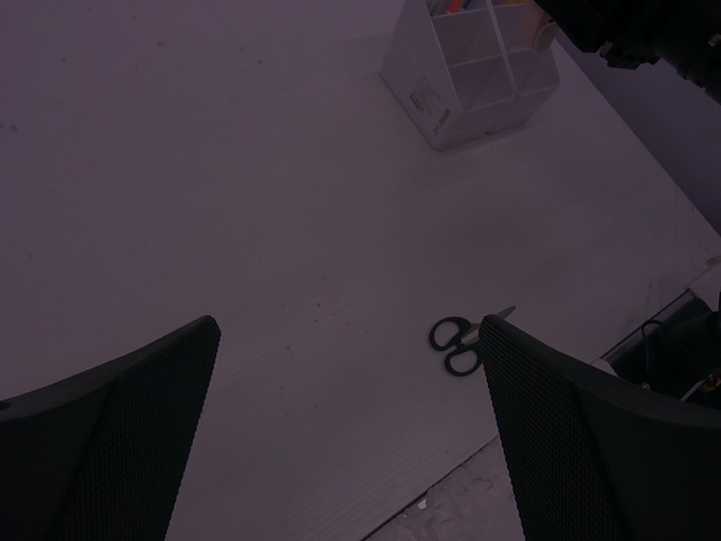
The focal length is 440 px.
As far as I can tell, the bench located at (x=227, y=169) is 17.5 inches from the camera.
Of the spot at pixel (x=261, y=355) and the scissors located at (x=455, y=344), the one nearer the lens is the spot at pixel (x=261, y=355).
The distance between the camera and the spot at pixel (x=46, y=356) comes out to 13.0 inches.
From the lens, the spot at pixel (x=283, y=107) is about 19.8 inches away.
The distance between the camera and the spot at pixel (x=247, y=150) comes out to 18.2 inches.
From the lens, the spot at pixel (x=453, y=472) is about 15.0 inches away.
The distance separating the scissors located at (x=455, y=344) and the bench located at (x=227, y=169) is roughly 11.4 inches.
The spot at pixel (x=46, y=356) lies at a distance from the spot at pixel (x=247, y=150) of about 10.3 inches.
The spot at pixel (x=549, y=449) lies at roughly 3.8 inches from the camera.
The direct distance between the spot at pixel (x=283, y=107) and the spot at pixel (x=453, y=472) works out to 16.5 inches.
